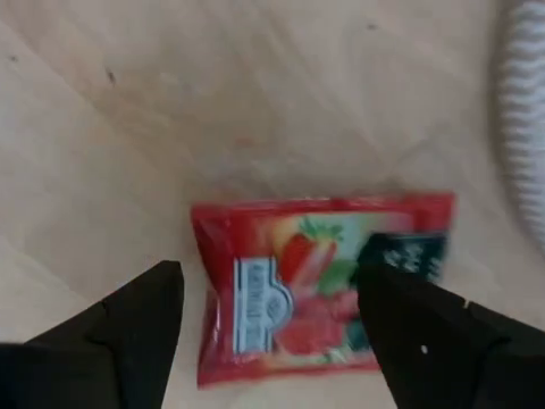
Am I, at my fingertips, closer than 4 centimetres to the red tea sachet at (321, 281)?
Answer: Yep.
